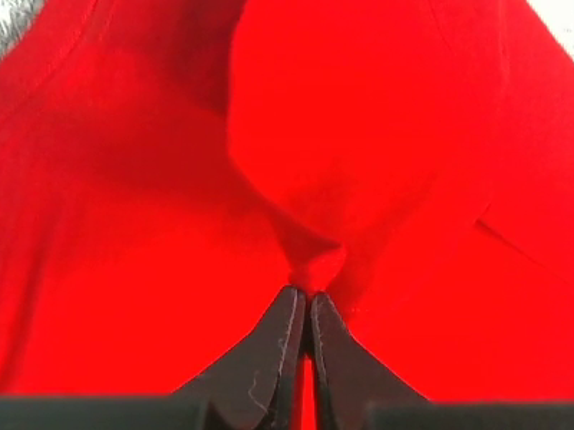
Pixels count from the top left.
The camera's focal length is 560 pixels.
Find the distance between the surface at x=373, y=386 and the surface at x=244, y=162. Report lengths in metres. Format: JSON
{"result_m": 0.174}
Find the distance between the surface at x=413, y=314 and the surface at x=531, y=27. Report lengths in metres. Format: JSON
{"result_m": 0.180}
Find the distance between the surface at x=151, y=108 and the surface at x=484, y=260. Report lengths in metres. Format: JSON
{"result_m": 0.242}
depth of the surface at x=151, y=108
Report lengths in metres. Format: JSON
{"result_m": 0.222}
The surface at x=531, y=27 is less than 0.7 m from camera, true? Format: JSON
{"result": true}
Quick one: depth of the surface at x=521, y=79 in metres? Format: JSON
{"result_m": 0.301}
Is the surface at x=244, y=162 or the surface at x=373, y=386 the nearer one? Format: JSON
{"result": "surface at x=373, y=386"}
